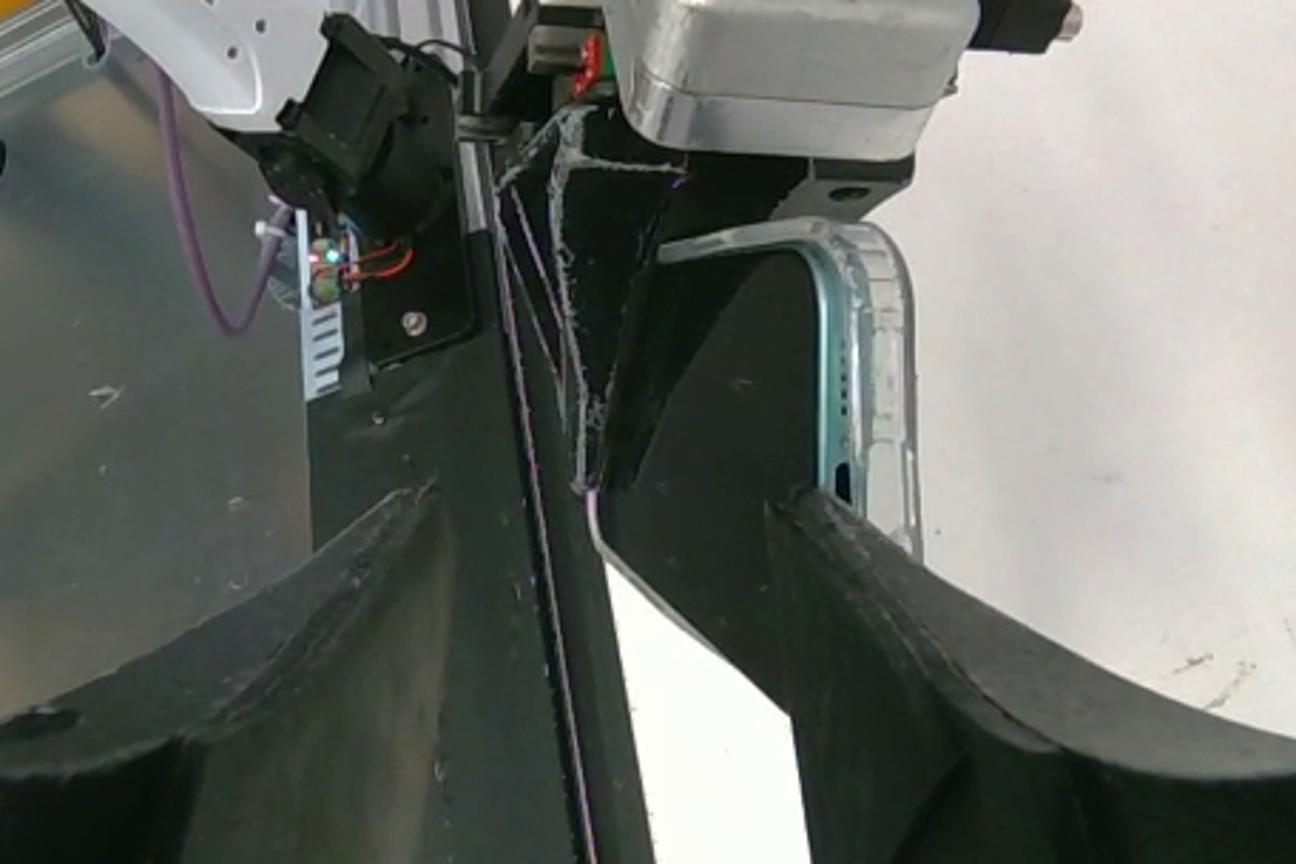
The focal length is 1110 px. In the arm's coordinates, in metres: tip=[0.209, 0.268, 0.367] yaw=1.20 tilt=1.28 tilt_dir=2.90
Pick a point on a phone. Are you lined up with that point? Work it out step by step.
Phone: pixel (768, 390)
Spot straight below the gripper: (734, 581)
Gap right in the picture ≈ 0.014 m
Gap up in the picture ≈ 0.026 m
Picture right, in the arm's axes = (cos(yaw), sin(yaw)) = (cos(1.20), sin(1.20)) = (0.362, 0.932)
Picture up, in the arm's axes = (-sin(yaw), cos(yaw)) = (-0.932, 0.362)
Move = gap right × picture right + gap up × picture up = 0.014 × (0.362, 0.932) + 0.026 × (-0.932, 0.362) = (-0.019, 0.022) m
New position = tip + move = (0.209, 0.268) + (-0.019, 0.022) = (0.190, 0.290) m
Length of the move = √((-0.019)² + 0.022²) = 0.029 m
Lined up (within 0.02 m)? 0.029 ≥ 0.02, so no
